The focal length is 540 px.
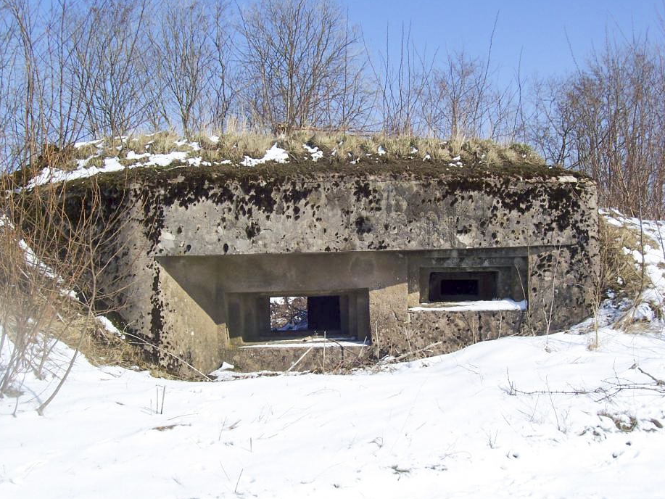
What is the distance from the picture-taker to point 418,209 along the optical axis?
4.11 meters

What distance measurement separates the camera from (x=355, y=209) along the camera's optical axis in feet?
13.3

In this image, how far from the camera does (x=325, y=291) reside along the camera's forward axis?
4.39 m

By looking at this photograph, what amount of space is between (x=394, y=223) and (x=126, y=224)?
1.98 m

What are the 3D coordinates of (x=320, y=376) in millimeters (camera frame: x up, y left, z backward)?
(-850, 82, -3580)

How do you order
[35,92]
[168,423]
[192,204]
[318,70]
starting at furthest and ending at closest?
[318,70] > [192,204] > [35,92] > [168,423]

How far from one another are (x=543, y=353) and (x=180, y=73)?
1040cm

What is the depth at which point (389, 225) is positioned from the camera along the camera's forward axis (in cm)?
408

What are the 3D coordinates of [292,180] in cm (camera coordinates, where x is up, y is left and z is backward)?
(51, 30, -402)

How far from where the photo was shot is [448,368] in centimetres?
348

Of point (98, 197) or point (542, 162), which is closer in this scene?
point (98, 197)

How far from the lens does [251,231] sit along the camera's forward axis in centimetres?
398

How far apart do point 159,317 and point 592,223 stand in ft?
11.1

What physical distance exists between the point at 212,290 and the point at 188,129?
1506mm

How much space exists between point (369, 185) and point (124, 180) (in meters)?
1.82

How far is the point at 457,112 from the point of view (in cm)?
896

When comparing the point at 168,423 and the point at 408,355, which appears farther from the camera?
the point at 408,355

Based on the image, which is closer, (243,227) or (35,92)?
(35,92)

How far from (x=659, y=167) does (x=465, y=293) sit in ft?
14.9

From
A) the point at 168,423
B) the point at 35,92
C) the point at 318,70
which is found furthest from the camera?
the point at 318,70

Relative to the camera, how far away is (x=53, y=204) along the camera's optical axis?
343 cm

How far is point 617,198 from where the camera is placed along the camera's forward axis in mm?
7215

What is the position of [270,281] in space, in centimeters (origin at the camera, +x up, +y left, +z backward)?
(-26, 50, -434)
